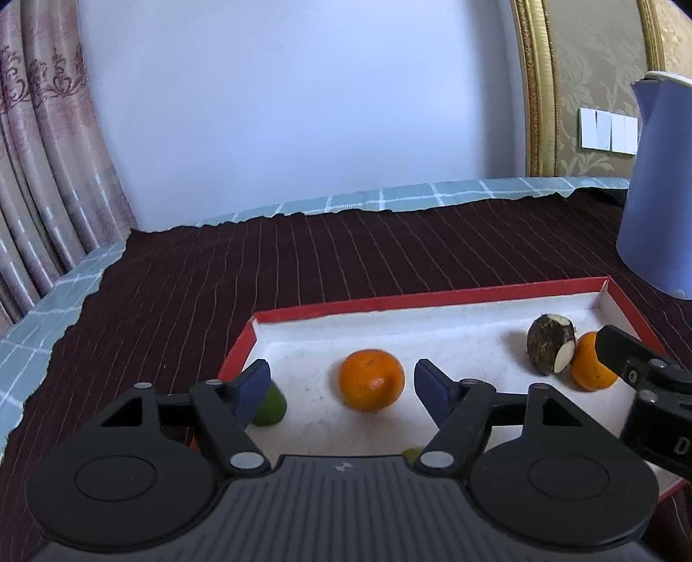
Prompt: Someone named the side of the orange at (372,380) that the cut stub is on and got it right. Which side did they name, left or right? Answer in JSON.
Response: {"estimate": "right"}

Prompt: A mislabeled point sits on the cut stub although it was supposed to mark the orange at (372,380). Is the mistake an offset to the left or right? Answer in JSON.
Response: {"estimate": "right"}

